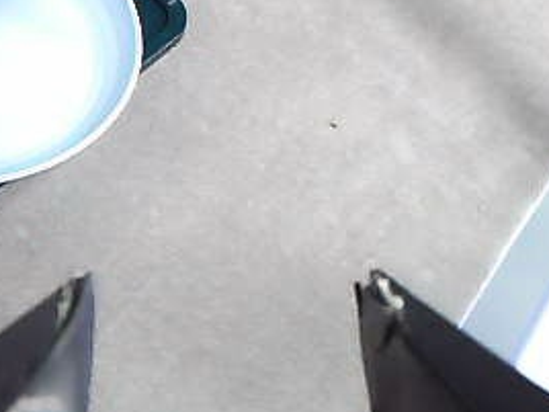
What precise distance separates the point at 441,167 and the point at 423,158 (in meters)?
0.012

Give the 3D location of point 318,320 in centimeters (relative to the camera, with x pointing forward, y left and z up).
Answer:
(51.3, -2.4, -6.2)

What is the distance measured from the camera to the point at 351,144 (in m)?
0.576

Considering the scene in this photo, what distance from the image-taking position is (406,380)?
0.110m

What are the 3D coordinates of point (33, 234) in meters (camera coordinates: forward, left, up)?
(0.490, 0.127, -0.015)

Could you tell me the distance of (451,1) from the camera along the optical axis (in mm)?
662

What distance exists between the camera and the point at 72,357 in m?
0.116

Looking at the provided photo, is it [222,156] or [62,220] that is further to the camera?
[222,156]

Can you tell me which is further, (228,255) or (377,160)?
(377,160)

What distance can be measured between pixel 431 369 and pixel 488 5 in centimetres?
60.7

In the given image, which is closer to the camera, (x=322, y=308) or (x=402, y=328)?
(x=402, y=328)

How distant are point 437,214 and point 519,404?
0.479 metres

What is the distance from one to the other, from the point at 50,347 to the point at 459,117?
20.91 inches

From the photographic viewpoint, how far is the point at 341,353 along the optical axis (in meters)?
0.508

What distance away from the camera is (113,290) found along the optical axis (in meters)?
0.488

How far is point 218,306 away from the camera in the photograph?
0.500 meters

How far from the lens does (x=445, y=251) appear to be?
0.558 metres

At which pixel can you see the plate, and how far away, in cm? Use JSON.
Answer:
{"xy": [44, 64], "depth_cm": 53.7}
